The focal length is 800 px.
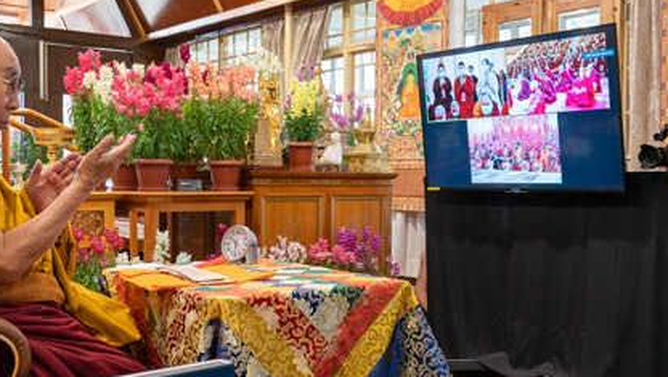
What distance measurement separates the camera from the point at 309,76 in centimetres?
430

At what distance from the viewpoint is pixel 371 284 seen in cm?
203

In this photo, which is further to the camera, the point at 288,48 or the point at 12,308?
the point at 288,48

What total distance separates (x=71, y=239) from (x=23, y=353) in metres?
0.49

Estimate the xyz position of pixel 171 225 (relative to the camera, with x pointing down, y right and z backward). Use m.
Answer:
(0.17, -0.74, -3.72)

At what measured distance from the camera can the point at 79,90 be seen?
359cm

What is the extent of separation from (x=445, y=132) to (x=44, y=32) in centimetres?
638

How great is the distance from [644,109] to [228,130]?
8.31 feet

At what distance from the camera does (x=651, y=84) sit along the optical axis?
15.1 ft

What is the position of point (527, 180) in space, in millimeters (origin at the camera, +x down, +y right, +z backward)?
(-38, 923, -3767)

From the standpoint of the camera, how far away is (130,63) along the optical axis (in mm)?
9758

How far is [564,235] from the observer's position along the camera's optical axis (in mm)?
3705

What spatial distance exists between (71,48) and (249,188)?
253 inches

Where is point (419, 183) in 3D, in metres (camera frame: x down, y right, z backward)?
(-0.04, 0.66, -6.06)

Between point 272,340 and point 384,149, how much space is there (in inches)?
182

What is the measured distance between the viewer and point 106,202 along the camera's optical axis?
332cm

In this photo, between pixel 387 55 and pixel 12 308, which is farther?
pixel 387 55

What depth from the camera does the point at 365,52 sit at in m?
6.87

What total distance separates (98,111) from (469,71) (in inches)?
70.4

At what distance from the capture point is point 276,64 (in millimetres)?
3902

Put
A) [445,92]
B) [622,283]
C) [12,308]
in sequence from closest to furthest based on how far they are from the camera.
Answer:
[12,308], [622,283], [445,92]

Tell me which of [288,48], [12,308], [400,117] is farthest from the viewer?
[288,48]

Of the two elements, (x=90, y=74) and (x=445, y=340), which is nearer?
(x=90, y=74)
